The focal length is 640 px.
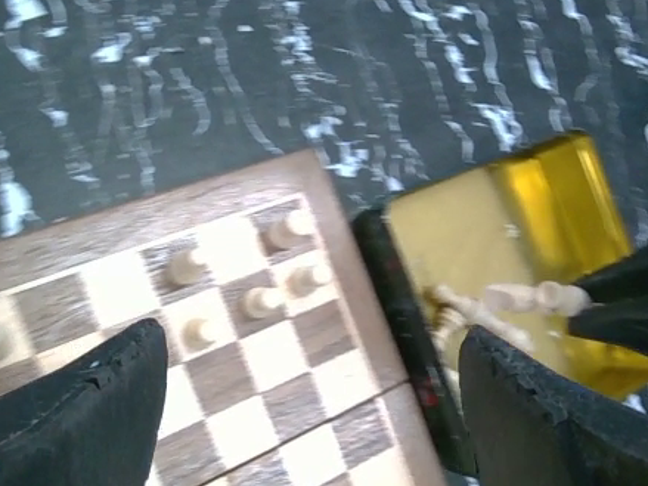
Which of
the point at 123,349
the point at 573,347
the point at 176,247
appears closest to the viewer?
the point at 123,349

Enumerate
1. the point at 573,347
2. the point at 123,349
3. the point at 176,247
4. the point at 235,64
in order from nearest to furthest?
the point at 123,349 → the point at 176,247 → the point at 235,64 → the point at 573,347

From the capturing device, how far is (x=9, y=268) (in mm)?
291

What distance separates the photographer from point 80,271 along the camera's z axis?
0.30m

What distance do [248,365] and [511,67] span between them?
0.29 meters

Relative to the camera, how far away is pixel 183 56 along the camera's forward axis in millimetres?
368

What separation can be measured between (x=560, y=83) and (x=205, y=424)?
0.36 metres

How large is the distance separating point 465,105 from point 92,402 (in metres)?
0.39

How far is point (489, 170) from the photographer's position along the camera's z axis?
440 mm

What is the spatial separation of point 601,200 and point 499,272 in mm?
80

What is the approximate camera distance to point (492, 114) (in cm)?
45.3

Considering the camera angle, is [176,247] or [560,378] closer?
[560,378]

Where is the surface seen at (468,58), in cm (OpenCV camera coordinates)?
(10.2, -13.0, 45.3)

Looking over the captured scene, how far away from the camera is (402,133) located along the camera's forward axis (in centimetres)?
42.0

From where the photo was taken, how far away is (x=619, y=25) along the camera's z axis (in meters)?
0.52

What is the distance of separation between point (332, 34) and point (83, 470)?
36.1cm

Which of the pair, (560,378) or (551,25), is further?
(551,25)

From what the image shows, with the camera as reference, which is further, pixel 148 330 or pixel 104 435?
pixel 148 330

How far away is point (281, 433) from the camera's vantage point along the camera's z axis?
1.077 ft

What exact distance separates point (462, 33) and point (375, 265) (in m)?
0.20

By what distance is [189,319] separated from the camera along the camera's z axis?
0.32 m

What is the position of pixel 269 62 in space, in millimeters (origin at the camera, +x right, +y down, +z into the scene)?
(-33, -109, 390)

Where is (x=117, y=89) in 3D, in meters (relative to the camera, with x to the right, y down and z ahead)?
(-0.113, -0.084, 0.350)
